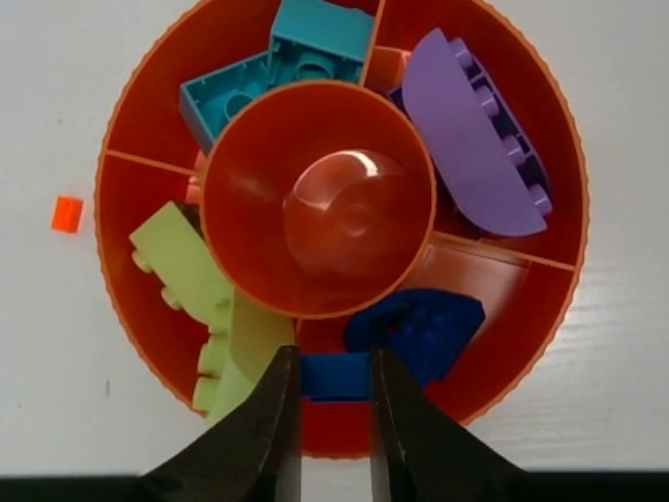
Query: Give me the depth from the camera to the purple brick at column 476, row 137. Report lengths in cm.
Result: About 17.6 cm
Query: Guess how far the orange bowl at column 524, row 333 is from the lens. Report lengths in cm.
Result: About 19.5 cm
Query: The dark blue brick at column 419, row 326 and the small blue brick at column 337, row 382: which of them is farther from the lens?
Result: The dark blue brick
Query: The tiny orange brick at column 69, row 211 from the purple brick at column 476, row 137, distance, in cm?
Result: About 20.0 cm
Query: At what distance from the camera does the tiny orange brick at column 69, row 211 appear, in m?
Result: About 0.295 m
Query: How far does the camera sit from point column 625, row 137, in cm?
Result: About 26.8 cm
